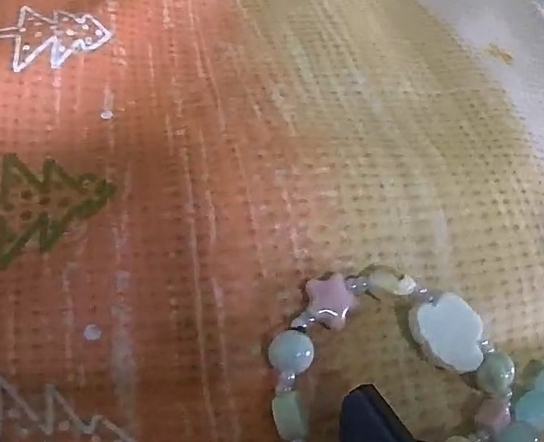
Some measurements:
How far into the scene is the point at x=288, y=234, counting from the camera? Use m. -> About 0.133 m from the camera.
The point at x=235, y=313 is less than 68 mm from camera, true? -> No
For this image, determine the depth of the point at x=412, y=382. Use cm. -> Roughly 11.9 cm from the viewpoint.
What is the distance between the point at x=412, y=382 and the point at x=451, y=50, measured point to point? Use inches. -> Close to 5.7 in.
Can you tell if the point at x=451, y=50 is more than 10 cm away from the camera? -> Yes
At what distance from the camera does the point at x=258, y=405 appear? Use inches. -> Roughly 4.3 in.
